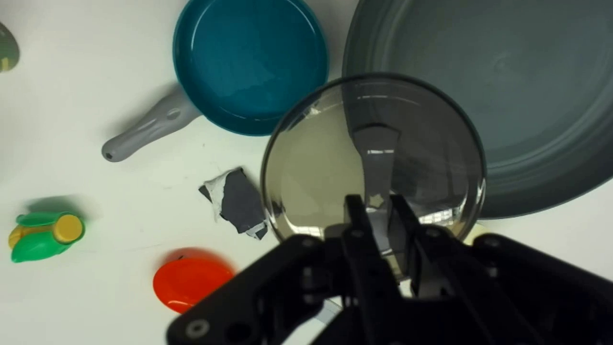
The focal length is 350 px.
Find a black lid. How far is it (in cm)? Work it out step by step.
Position in the image: (339, 158)
Edges: (274, 134), (481, 205)
Size in the image = sqrt((481 - 274)^2 + (205 - 134)^2) = 219 px
Actual size: about 11.1 cm
Depth = focal length * actual size / size in the image = 350 * 11.1 / 219 = 17.7 cm
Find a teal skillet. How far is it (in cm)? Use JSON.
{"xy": [252, 63], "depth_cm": 28.1}
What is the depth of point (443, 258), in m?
0.106
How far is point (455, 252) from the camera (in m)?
0.111
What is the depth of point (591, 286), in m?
0.097
